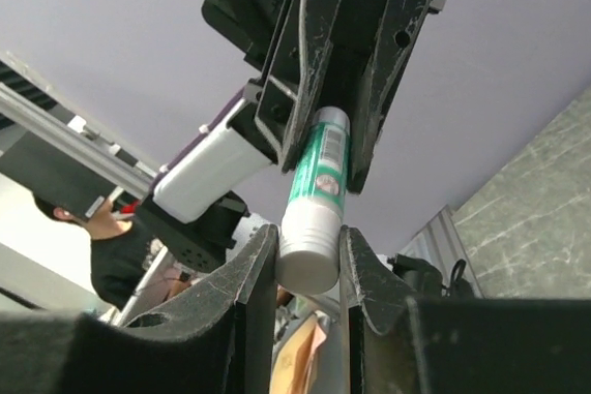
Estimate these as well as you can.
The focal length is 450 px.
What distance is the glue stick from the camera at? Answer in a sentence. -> That's 12.8cm.
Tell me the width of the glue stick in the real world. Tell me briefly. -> 1.8cm
